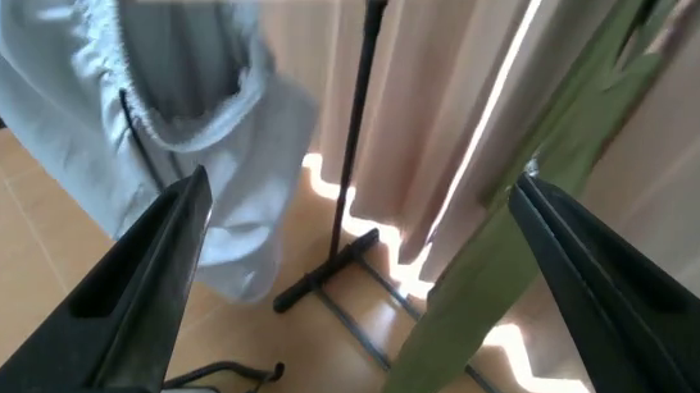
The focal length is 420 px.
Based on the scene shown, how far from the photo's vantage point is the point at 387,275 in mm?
1203

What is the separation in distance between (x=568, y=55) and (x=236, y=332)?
0.964 metres

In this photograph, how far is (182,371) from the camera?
1.025 m

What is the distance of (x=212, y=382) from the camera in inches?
40.07

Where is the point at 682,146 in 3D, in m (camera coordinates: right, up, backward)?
(0.421, 0.063, -0.543)

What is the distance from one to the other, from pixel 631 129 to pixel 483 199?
1.074 feet

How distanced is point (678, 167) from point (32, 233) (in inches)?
59.93

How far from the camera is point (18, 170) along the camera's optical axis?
4.309 ft

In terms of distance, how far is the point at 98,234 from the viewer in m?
1.216

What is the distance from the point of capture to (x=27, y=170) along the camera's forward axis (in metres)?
1.318

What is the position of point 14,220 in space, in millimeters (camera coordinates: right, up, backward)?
(-1019, -74, -1209)

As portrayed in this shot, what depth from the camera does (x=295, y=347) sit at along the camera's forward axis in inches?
42.47

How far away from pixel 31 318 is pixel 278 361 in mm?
665

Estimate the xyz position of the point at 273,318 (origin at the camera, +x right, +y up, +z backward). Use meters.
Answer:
(-0.208, -0.331, -1.118)

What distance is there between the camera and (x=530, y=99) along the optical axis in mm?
673

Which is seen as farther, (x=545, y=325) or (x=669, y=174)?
(x=545, y=325)

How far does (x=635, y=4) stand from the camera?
1.506 ft

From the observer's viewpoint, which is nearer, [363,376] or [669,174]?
[669,174]

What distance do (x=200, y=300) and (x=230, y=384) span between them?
245 millimetres

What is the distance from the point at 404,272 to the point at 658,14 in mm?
868

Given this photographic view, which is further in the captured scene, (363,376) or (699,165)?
(363,376)
